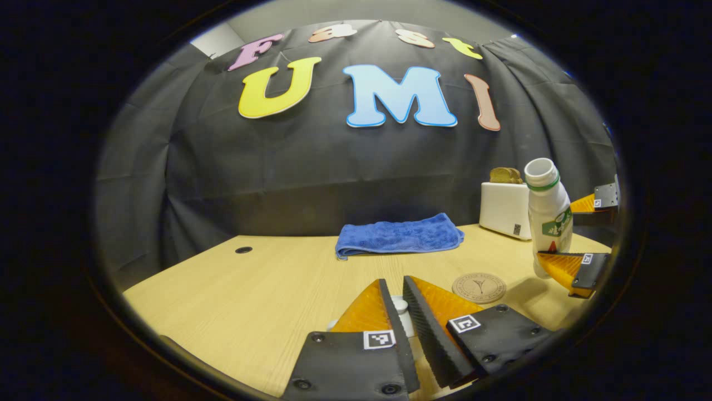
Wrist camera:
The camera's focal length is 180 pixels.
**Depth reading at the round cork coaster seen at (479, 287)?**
20.3 cm

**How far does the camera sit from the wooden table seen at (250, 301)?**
22.0 cm

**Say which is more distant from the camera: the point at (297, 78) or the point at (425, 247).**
The point at (297, 78)

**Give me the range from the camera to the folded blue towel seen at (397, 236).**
46.8 cm

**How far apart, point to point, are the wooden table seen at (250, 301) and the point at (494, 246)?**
56.4 cm

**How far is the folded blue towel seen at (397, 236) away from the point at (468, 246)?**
19.9 cm

